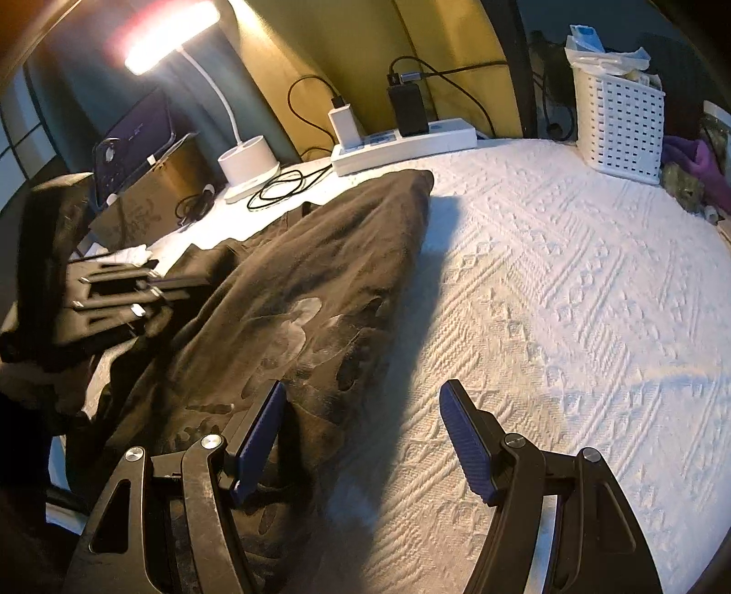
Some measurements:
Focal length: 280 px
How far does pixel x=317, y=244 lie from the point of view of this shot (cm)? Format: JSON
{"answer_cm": 18.1}
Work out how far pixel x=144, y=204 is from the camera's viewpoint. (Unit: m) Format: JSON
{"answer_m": 0.370}
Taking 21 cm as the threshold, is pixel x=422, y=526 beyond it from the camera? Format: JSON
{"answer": false}
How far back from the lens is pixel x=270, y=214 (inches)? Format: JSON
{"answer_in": 12.7}
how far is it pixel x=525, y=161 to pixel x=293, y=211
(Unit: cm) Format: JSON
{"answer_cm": 25.7}
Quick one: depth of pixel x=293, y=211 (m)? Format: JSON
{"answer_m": 0.269}
